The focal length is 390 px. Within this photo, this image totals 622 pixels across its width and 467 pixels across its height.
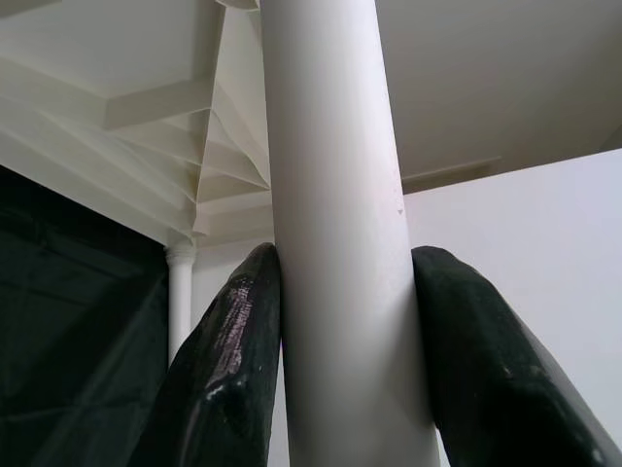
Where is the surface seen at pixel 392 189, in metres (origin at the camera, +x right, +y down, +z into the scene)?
(0.018, -0.009, 0.088)

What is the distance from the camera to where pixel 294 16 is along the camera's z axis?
9.1cm

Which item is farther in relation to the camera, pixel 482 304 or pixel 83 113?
pixel 83 113

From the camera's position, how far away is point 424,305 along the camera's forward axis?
0.078m

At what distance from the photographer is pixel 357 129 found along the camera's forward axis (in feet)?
0.286

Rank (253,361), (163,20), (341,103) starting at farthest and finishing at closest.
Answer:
(163,20) → (341,103) → (253,361)

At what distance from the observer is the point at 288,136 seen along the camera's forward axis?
3.54 inches

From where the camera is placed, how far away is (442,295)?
7.1cm

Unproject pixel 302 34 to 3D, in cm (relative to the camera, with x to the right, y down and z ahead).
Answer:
(-0.1, -4.5, 9.1)

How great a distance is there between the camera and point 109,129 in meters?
0.334

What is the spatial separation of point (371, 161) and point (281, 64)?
33mm

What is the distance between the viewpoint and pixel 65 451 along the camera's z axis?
1.359 ft

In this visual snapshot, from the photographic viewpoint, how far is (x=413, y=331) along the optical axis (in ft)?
0.259

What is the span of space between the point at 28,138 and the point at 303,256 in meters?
0.359

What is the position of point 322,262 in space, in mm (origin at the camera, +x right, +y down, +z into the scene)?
(3, 7, 81)

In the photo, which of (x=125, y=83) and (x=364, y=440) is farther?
(x=125, y=83)

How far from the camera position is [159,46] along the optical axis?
10.64 inches

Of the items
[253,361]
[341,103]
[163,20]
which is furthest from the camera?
[163,20]

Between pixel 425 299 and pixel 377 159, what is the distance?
32 millimetres

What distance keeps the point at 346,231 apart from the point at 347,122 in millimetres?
25

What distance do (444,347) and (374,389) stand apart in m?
0.015

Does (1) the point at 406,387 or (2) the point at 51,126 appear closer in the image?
(1) the point at 406,387

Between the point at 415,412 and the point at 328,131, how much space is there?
59 mm
